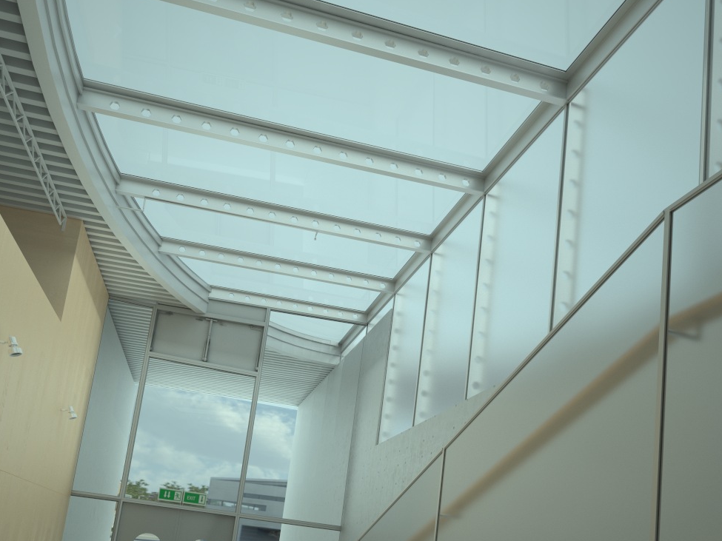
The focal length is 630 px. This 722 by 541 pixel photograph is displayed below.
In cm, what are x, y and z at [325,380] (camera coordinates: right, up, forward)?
(-68, -203, 1199)

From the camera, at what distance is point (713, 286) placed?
1.69 meters

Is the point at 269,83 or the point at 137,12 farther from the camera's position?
the point at 269,83

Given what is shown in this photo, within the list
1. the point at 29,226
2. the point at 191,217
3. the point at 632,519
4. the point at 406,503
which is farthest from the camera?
the point at 191,217

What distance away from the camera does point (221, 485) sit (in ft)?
35.0

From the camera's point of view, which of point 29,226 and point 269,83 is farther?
point 29,226

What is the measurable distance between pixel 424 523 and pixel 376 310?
902 centimetres

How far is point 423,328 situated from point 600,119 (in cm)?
398

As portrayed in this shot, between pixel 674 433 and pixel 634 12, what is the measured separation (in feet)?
16.4

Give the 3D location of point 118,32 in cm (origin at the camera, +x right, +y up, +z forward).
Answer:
(-218, 203, 656)

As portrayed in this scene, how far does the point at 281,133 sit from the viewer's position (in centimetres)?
766

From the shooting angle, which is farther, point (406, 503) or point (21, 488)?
point (21, 488)

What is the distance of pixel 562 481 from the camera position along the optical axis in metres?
2.04

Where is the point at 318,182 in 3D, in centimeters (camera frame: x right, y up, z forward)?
(-53, 104, 859)

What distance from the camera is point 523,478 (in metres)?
2.29

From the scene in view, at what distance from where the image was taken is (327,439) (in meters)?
11.5

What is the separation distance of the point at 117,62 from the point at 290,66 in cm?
168

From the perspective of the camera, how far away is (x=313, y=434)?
1150 cm

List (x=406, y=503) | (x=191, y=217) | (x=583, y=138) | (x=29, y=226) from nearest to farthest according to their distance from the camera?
(x=406, y=503), (x=583, y=138), (x=29, y=226), (x=191, y=217)

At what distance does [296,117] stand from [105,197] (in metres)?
2.70

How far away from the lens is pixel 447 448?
3084 mm

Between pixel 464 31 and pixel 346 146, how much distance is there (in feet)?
6.51

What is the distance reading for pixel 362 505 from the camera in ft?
32.4
